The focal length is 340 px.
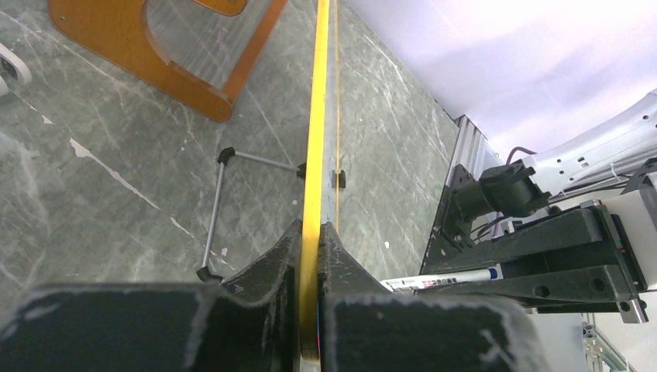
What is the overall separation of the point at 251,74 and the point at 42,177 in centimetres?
27.2

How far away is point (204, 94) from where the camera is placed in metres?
0.364

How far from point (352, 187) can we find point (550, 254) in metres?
0.287

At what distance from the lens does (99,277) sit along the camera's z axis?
0.899ft

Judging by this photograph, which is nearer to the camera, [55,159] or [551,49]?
[55,159]

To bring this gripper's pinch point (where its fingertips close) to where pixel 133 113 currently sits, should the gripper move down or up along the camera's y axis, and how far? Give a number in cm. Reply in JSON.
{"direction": "up", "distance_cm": 9.4}

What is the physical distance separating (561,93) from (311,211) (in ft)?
2.623

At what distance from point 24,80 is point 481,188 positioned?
61.6 centimetres

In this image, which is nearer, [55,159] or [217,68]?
[55,159]

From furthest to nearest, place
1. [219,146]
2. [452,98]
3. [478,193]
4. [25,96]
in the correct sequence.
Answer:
[452,98]
[478,193]
[219,146]
[25,96]

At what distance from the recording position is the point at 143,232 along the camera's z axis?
0.306m

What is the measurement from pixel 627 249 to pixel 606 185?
13.38 inches

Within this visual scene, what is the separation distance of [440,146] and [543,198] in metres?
0.233

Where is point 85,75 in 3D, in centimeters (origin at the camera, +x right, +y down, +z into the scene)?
(-24.0, -11.2, 32.7)

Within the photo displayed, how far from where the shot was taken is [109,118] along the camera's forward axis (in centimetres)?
32.5

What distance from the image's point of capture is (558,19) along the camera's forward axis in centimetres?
62.6

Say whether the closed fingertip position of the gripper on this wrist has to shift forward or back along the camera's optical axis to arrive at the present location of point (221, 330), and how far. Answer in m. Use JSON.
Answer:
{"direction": "back", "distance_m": 0.113}

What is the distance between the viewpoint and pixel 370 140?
563 millimetres

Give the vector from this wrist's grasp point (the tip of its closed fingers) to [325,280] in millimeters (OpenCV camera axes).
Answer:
(6, 5, -67)

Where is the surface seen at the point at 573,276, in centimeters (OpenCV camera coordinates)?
(16.1, 5.8, 21.6)

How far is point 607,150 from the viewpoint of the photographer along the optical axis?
1.508ft

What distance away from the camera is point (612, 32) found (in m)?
0.607

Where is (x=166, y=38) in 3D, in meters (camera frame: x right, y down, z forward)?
(-0.195, -0.182, 0.402)

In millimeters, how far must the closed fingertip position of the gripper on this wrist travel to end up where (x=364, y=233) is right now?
333

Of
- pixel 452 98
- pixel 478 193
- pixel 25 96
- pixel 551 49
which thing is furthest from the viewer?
pixel 452 98

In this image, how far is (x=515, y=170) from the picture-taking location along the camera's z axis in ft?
1.739
